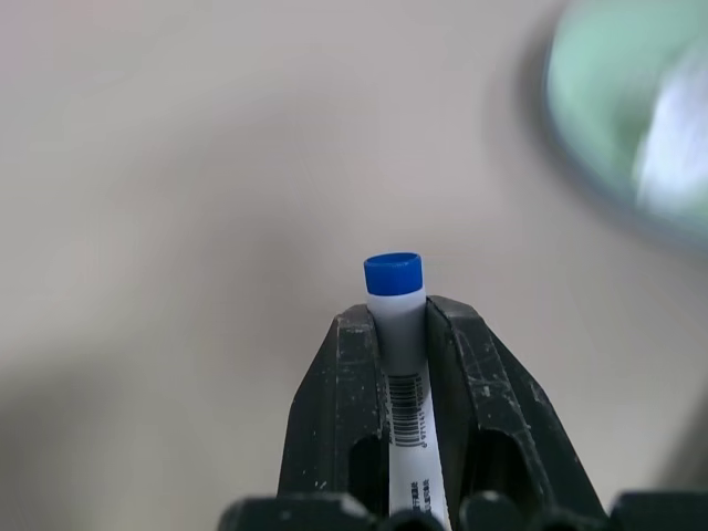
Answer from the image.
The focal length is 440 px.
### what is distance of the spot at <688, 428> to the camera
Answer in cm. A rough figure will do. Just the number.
21

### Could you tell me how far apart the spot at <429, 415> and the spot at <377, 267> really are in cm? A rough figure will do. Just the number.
4

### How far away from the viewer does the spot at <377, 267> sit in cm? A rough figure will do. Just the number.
10

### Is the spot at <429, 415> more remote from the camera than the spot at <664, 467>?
No

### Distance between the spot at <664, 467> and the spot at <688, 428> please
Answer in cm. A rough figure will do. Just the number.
2

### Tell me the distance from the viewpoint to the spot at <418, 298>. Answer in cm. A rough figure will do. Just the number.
10

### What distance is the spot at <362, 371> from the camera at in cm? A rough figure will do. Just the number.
7

